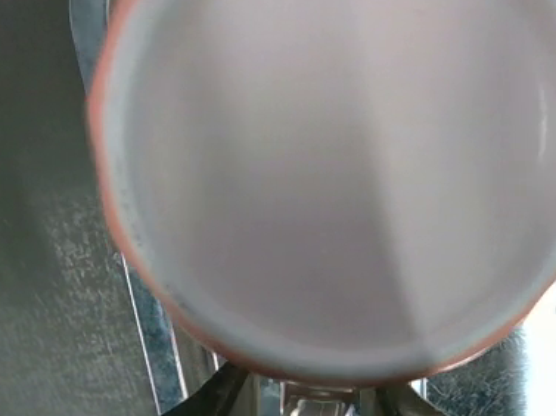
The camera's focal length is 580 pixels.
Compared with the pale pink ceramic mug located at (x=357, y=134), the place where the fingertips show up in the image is lower.
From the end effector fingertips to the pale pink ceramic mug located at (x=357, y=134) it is 0.08 meters.
